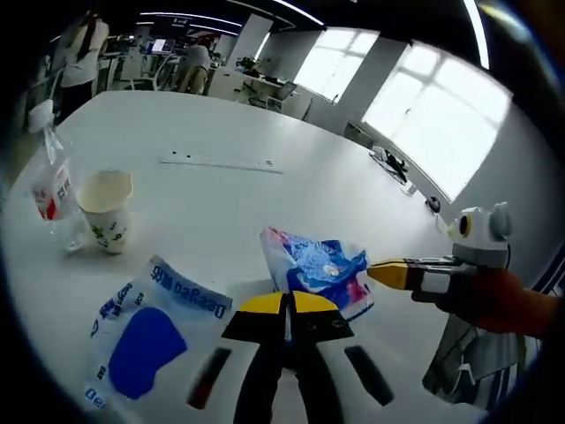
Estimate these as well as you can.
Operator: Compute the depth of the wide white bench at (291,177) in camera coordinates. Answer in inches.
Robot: approx. 17.6 in
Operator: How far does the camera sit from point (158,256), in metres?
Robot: approx. 0.156 m
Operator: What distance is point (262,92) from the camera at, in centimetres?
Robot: approx. 287.6 cm
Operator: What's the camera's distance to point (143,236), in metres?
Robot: approx. 0.182 m
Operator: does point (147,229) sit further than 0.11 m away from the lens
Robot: yes
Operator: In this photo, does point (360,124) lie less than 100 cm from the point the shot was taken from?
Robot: no
